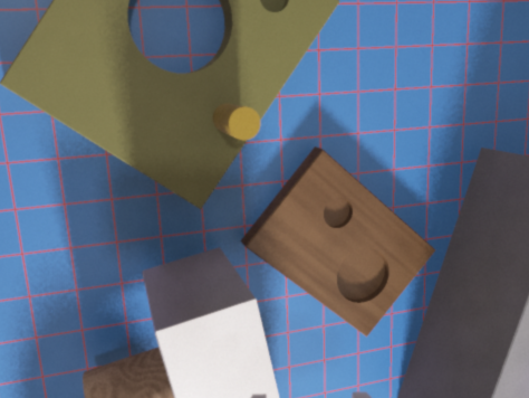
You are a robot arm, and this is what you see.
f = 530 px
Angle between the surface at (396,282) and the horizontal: 0 deg
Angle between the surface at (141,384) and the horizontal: 42 deg
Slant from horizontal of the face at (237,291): 90 deg
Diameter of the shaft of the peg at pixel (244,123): 1 centimeter
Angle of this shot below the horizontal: 69 deg
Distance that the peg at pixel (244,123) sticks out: 3 centimeters
